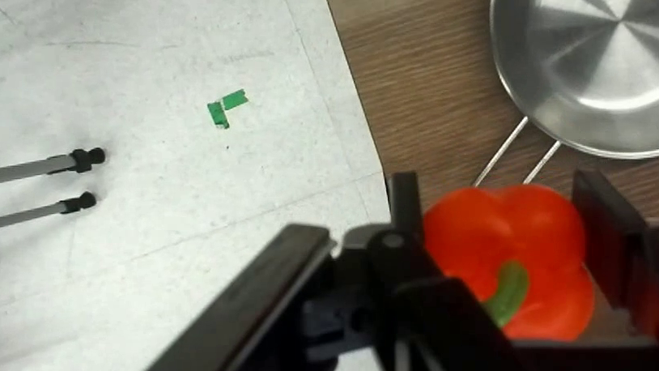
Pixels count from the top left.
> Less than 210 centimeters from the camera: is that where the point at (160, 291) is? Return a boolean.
true
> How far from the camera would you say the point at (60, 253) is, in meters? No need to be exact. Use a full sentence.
The depth of the point at (60, 253) is 1.16 meters.
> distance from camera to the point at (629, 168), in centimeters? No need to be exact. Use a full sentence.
The point at (629, 168) appears at a camera distance of 30 centimeters.
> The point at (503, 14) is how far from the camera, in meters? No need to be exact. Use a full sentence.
The range from the camera to the point at (503, 14) is 0.28 meters.
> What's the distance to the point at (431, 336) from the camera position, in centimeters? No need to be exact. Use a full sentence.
From the viewpoint of this photo, the point at (431, 336) is 9 centimeters away.
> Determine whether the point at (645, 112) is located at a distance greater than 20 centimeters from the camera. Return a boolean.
true
